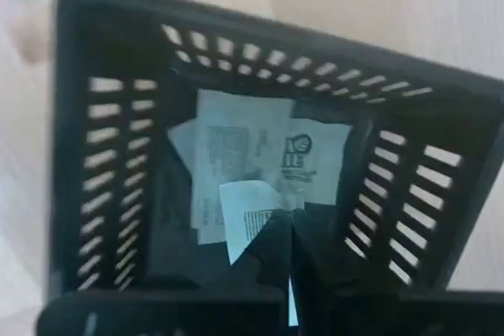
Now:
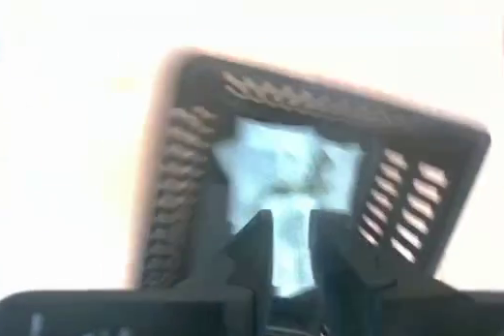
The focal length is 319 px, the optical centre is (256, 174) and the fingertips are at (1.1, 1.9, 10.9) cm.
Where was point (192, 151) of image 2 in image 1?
[130, 134]
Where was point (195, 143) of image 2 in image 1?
[136, 124]
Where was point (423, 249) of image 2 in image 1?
[429, 249]
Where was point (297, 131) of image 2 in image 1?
[272, 106]
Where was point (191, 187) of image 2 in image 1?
[137, 181]
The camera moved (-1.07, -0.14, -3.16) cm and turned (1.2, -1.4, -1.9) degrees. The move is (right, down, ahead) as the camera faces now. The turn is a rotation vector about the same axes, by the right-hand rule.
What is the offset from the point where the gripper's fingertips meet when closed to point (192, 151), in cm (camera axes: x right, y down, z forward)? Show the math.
Match in image 1: (130, 134)
Lens distortion: small
Corrected for the turn = (130, 134) rotated by (-1.2, 1.4, 1.9) degrees = (140, 137)
Shift in x = 140 - 192 = -52 px
Pixels from centre = 140 - 256 = -116 px
Depth = (focal length × move right - pixels from centre × move ahead) / shift = (319 × (-1.07) - (-116) × (-3.16)) / (-52) = (-341.33 - 366.56) / (-52) = -707.89 / (-52) = 13.6 cm
Right of the camera = (x - centre x) × depth / focal length = (192 - 256) × 13.6 / 319 = -2.7 cm
Down from the camera = (y - centre y) × depth / focal length = (151 - 174) × 13.6 / 319 = -1.0 cm
From the fingertips = (right, down, depth) - fingertips = (-2.7, -1.0, 13.6) - (1.1, 1.9, 10.9) = (-3.8, -2.9, 2.7) cm
Would closing now pinch that exact spot? no
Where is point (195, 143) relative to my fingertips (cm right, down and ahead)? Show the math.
Match in image 1: (136, 124)
Lens distortion: small
Corrected for the turn = (136, 124) rotated by (-1.2, 1.4, 1.9) degrees = (147, 127)
Shift in x = 147 - 195 = -48 px
Pixels from centre = 147 - 256 = -109 px
Depth = (focal length × move right - pixels from centre × move ahead) / shift = (319 × (-1.07) - (-109) × (-3.16)) / (-48) = (-341.33 - 344.44) / (-48) = -685.77 / (-48) = 14.3 cm
Right of the camera = (x - centre x) × depth / focal length = (195 - 256) × 14.3 / 319 = -2.7 cm
Down from the camera = (y - centre y) × depth / focal length = (143 - 174) × 14.3 / 319 = -1.4 cm
From the fingertips = (right, down, depth) - fingertips = (-2.7, -1.4, 14.3) - (1.1, 1.9, 10.9) = (-3.8, -3.3, 3.4) cm
Would closing now pinch that exact spot? no
